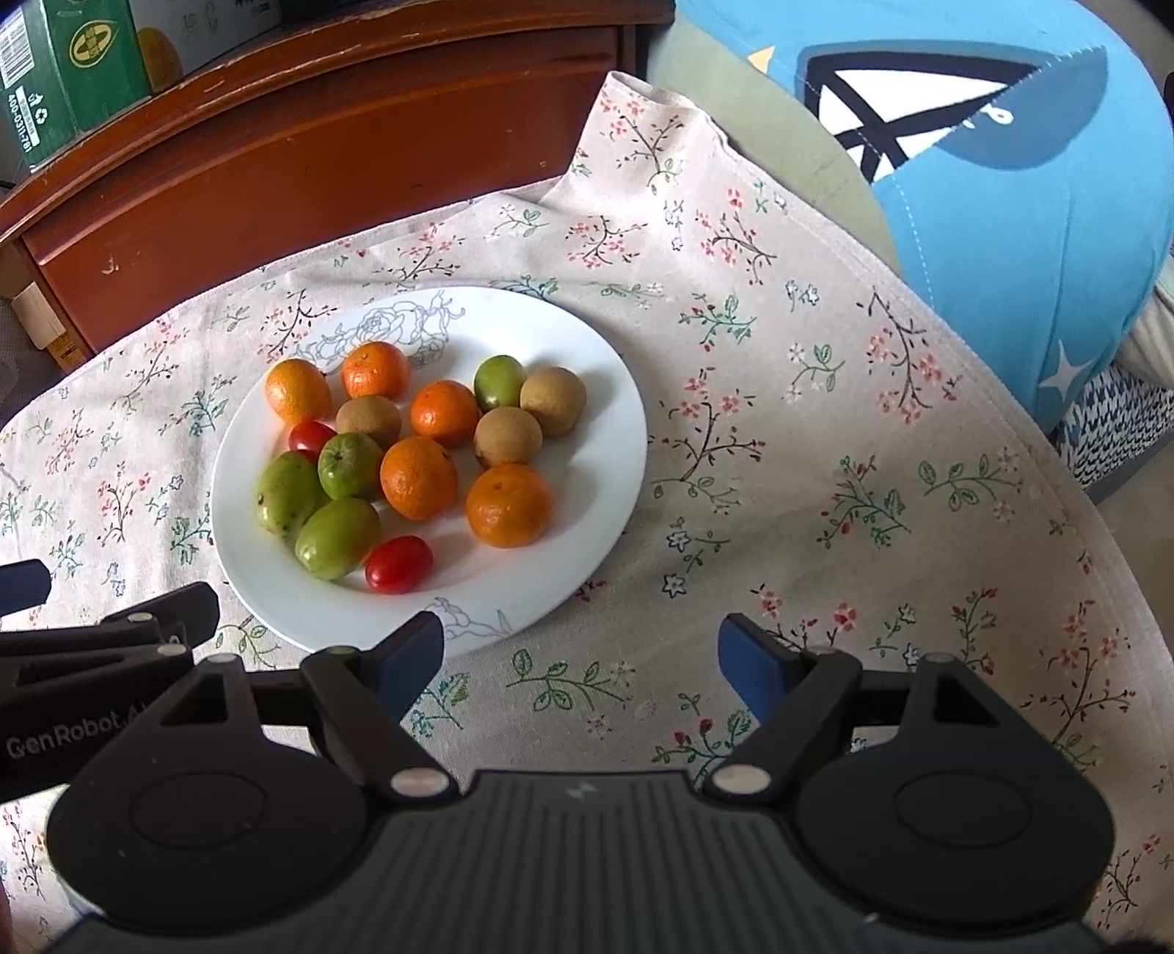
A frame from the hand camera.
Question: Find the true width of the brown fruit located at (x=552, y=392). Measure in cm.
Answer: roughly 2.5cm

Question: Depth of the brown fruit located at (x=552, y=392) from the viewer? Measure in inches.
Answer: roughly 8.8in

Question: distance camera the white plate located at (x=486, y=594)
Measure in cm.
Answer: roughly 19.4cm

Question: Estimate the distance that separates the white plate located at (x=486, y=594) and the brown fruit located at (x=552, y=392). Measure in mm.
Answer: roughly 86mm

